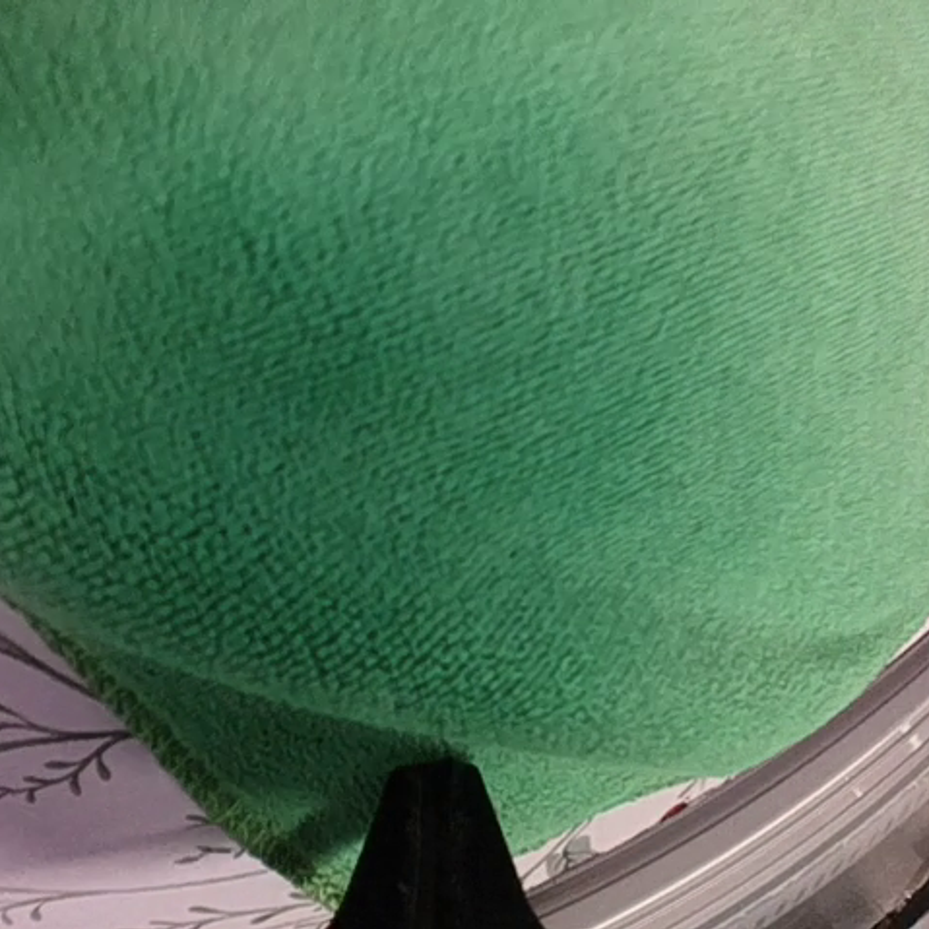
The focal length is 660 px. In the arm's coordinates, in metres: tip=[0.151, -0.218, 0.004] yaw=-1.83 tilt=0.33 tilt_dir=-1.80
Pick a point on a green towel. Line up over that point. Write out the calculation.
Green towel: at (526, 388)
Going straight down, the gripper lands at: (434, 791)
Gap right in the picture: about 0.012 m
Gap up in the picture: about 0.062 m
Picture right, in the arm's axes = (cos(yaw), sin(yaw)) = (cos(-1.83), sin(-1.83)) = (-0.256, -0.967)
Picture up, in the arm's axes = (-sin(yaw), cos(yaw)) = (0.967, -0.256)
Move = gap right * picture right + gap up * picture up = 0.012 * (-0.256, -0.967) + 0.062 * (0.967, -0.256) = (0.057, -0.027) m
New position = tip + move = (0.151, -0.218) + (0.057, -0.027) = (0.208, -0.245) m
Length of the move = sqrt(0.057^2 + (-0.027)^2) = 0.063 m
Lined up before the move (within 0.02 m)? 0.063 >= 0.02, so no
